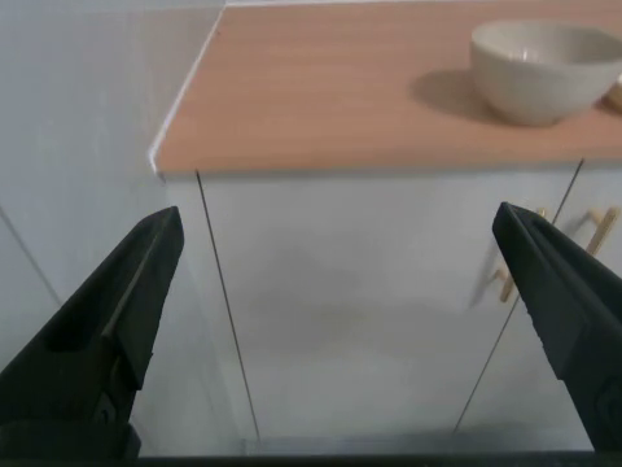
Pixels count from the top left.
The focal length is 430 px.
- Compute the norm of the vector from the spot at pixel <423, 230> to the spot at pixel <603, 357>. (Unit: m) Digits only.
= 0.392
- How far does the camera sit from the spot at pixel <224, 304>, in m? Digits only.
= 0.550
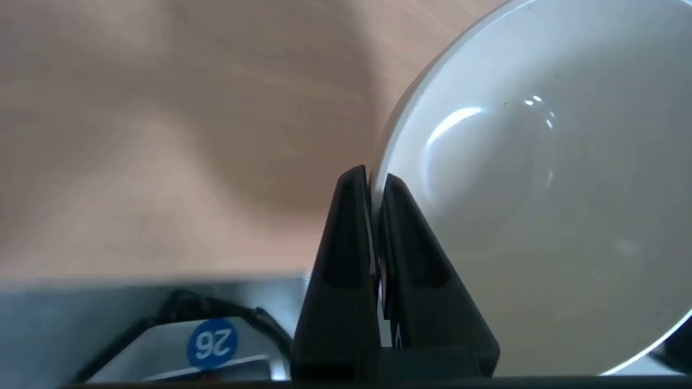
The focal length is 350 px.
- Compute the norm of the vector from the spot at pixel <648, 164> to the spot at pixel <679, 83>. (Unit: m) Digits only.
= 0.033
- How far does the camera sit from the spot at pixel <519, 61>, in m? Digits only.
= 0.136
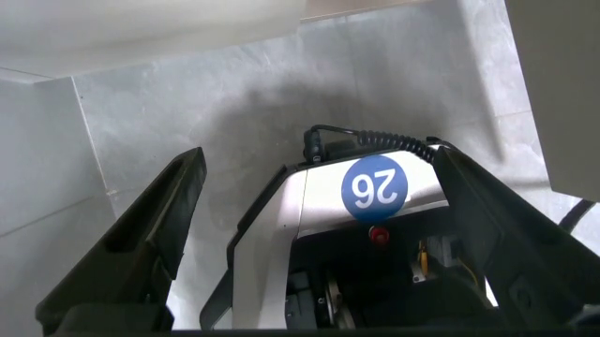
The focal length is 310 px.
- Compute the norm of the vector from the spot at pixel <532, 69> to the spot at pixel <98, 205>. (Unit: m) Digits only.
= 0.858
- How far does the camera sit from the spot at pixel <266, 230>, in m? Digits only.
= 0.434
